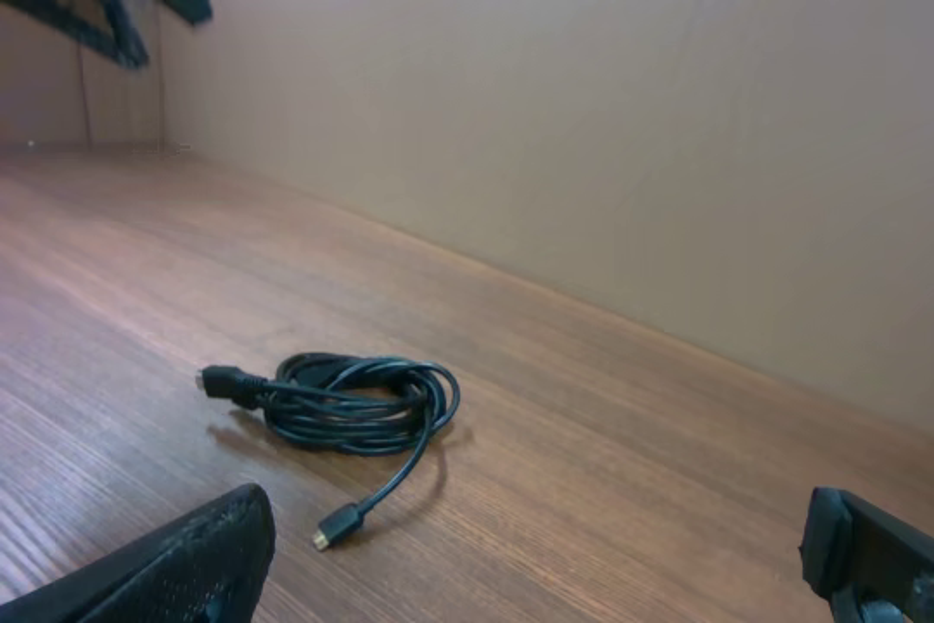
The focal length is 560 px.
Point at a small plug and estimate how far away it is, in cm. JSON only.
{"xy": [343, 521], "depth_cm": 30.6}
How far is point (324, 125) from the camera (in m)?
0.79
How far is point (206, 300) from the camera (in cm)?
50.4
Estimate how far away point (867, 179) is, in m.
0.52
